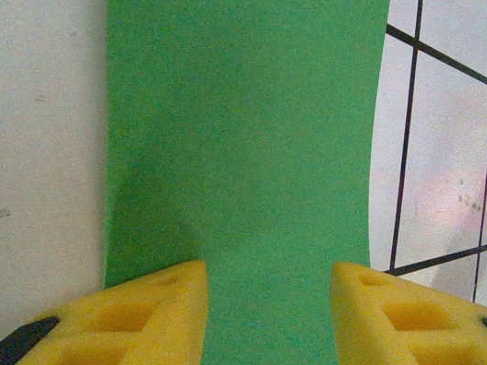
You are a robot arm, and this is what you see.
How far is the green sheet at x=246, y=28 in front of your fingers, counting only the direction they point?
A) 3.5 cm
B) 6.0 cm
A
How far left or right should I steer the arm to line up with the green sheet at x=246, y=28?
Left 0.6 cm.
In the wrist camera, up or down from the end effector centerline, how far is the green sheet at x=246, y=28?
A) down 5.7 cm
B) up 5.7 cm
B
